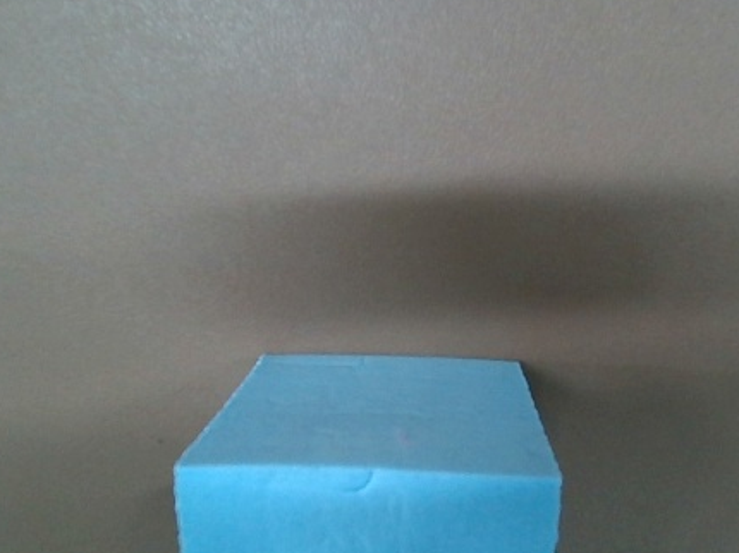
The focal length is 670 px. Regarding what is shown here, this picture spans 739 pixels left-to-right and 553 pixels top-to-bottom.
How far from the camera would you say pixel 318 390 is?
137mm

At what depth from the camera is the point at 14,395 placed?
16.6 centimetres

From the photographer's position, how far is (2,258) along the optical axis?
157 millimetres

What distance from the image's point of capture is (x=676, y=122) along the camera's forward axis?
0.458ft

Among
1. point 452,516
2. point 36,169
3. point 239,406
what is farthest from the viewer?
point 36,169

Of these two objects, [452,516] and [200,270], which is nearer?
[452,516]

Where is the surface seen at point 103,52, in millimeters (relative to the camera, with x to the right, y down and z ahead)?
(-56, -47, 146)

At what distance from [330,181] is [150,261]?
45 millimetres

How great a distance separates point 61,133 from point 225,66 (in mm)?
38

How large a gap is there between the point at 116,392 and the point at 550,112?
0.12 metres

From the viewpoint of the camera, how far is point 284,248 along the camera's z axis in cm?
15.4

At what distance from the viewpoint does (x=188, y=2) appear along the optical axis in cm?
14.2

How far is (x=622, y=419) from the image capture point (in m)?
0.16

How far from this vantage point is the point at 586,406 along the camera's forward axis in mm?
160

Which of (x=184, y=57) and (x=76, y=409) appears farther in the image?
(x=76, y=409)

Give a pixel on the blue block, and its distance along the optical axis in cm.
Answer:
(372,492), 10.4 cm

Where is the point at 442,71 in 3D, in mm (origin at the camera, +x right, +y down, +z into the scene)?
(16, -43, 140)
